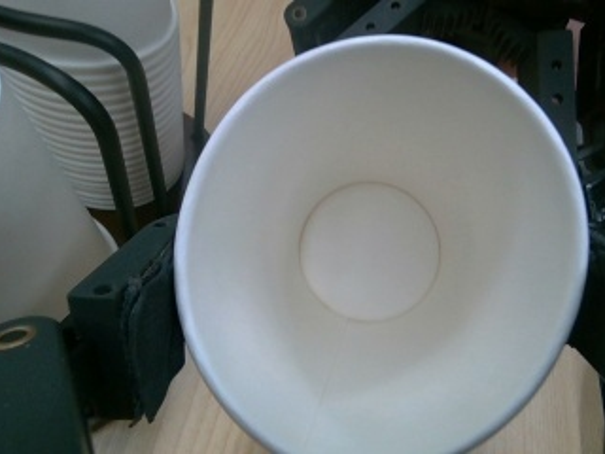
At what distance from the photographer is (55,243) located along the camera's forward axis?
4.74 inches

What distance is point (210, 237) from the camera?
0.268ft

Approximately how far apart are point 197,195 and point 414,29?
0.101m

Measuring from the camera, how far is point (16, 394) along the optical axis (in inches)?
2.07

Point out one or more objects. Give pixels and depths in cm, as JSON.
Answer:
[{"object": "cup", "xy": [373, 246], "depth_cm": 11.3}]

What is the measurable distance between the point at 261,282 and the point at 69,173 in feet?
0.529

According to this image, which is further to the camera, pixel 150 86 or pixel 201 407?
pixel 201 407

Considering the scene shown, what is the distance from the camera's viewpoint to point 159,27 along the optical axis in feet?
0.552

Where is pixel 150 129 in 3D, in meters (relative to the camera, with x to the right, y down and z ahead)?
(-0.063, -0.041, 0.175)

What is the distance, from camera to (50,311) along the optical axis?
127mm

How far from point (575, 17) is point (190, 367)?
21.5 cm

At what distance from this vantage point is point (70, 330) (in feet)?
0.225

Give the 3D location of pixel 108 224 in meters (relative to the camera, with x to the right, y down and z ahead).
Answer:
(-0.105, -0.002, 0.231)

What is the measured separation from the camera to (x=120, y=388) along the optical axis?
6.9 cm

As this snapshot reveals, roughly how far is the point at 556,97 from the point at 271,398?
0.117 m

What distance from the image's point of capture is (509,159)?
0.079 metres

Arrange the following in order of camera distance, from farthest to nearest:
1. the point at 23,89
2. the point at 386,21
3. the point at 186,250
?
1. the point at 23,89
2. the point at 386,21
3. the point at 186,250

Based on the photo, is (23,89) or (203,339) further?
(23,89)
